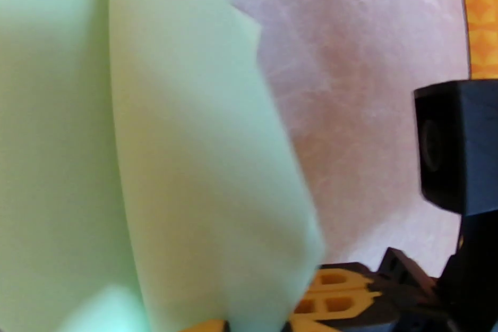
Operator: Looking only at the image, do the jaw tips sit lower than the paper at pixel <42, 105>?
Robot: yes
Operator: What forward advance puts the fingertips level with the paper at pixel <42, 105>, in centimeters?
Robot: around 2.1 cm
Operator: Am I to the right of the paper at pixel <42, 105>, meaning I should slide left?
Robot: yes
